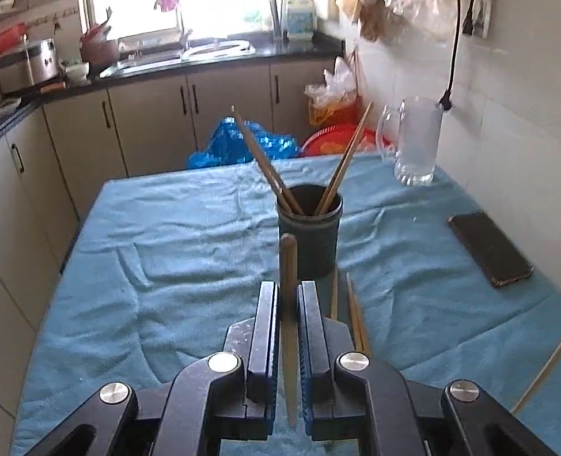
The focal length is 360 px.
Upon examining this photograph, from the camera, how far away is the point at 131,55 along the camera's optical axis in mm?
1688

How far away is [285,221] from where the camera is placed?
0.412m

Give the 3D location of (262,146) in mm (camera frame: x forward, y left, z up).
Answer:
(966, 49, 227)

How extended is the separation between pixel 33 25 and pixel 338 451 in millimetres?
2354

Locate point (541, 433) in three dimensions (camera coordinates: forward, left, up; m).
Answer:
(0.243, -0.264, -0.220)

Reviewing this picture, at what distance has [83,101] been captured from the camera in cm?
134.7

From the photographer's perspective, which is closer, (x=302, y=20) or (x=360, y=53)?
(x=360, y=53)

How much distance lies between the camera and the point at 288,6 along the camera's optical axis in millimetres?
1631

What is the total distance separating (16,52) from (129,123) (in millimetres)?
681

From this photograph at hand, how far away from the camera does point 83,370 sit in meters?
0.338

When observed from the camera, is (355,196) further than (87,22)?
No

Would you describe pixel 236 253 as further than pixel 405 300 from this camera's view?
Yes

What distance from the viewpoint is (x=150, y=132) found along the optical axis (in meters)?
1.506

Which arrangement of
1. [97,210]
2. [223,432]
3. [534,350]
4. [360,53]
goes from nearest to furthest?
[223,432], [534,350], [97,210], [360,53]

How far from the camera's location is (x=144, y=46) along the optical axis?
5.765 ft

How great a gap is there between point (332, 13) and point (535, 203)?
1311 millimetres

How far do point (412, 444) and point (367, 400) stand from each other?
16 millimetres

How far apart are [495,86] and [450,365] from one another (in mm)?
585

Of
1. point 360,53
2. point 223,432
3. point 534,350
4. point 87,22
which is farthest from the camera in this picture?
point 87,22

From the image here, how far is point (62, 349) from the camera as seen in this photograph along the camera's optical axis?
356 millimetres

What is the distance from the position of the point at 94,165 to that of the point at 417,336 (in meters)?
1.637

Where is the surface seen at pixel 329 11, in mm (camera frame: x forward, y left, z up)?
(1419, -224, 1001)

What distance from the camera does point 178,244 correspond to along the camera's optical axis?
524mm
